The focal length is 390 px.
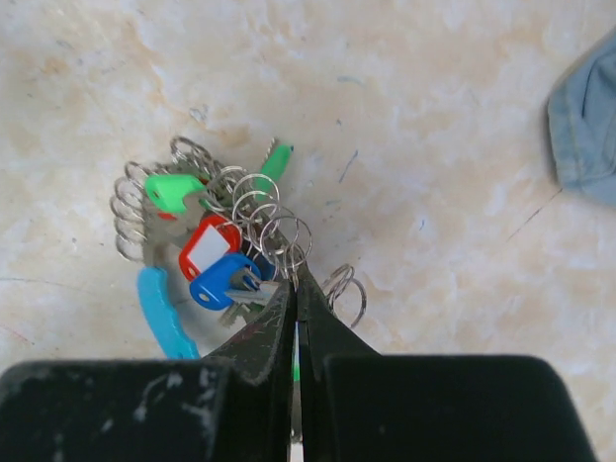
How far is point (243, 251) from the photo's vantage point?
18.3cm

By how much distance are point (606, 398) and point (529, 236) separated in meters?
0.15

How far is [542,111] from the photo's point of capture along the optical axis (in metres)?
0.27

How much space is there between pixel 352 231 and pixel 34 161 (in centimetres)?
20.4

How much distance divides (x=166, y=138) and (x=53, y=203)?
8.0 cm

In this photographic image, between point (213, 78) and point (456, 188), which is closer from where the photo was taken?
point (213, 78)

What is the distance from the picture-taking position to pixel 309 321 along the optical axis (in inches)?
3.98

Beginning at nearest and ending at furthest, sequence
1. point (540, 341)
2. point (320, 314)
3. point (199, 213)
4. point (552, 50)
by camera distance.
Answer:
point (320, 314), point (199, 213), point (552, 50), point (540, 341)

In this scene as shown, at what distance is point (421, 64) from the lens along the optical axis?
0.848ft

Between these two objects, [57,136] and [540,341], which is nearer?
[57,136]

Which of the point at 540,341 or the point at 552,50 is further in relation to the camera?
the point at 540,341

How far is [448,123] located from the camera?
0.869ft

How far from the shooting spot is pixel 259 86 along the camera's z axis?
0.25m

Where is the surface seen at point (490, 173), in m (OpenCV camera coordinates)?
(0.129, -0.040, 0.272)

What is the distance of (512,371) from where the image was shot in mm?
37

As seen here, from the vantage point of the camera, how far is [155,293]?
233 mm

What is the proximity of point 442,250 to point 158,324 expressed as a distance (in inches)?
7.67

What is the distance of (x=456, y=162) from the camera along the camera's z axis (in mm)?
268

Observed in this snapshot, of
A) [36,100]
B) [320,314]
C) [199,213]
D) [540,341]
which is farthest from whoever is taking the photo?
[540,341]

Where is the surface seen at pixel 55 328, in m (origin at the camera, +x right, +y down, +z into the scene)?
(-0.162, 0.063, 0.246)

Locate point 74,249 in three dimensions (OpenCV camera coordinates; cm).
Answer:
(-14.7, 1.2, 24.3)

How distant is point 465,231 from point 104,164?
9.62 inches

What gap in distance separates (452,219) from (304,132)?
0.12 metres
